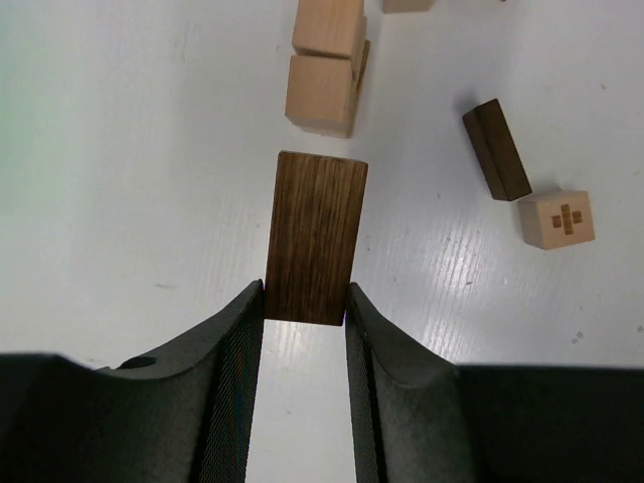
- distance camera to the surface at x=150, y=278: 12 inches.
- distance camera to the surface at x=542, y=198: 9 inches.
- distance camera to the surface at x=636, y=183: 10 inches.
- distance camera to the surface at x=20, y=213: 12 inches.
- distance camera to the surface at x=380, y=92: 10 inches.
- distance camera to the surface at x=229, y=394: 4 inches.
